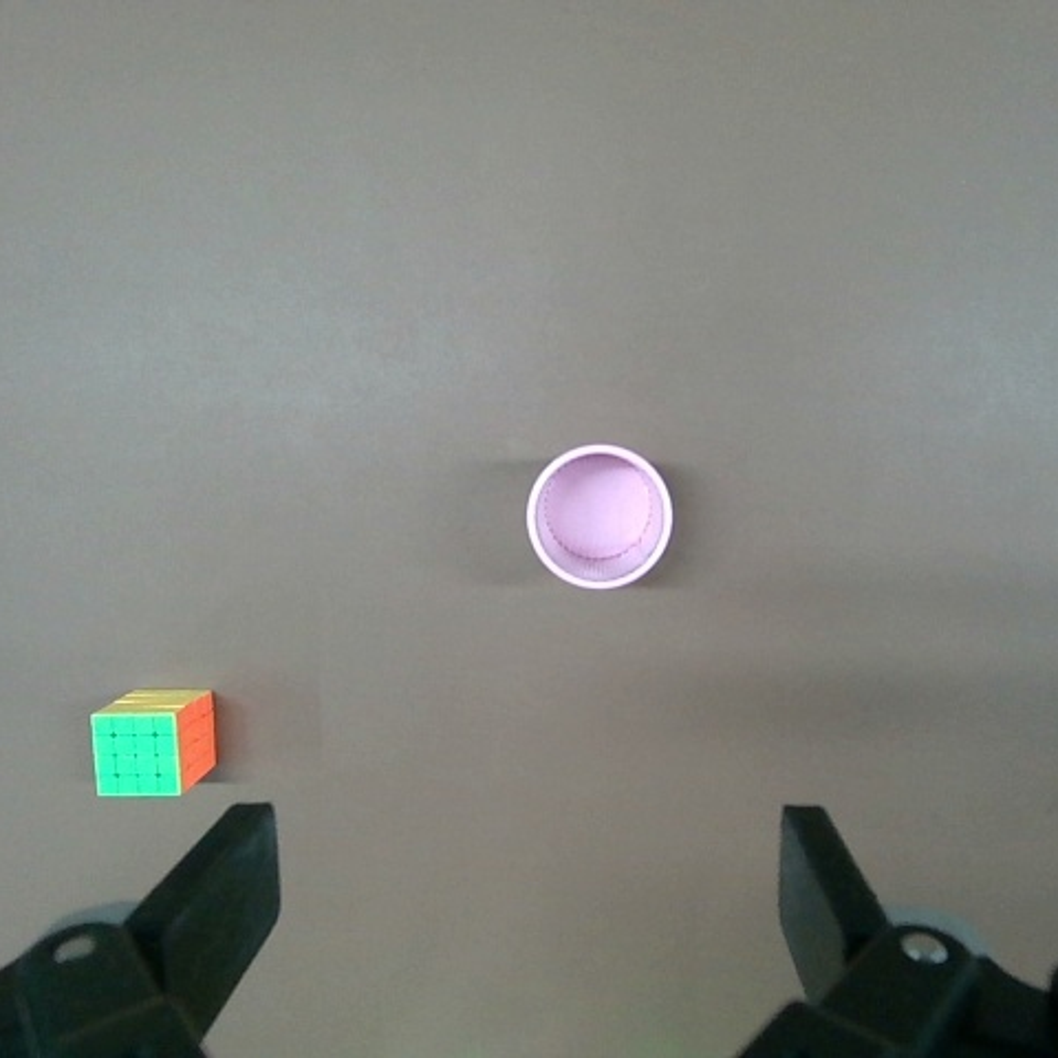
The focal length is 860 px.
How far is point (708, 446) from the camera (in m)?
0.622
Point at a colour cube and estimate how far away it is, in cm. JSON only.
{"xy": [153, 739], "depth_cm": 58.3}
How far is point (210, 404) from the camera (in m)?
0.618
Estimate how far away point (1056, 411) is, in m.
0.619
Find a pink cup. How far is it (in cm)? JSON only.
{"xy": [600, 505], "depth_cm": 61.6}
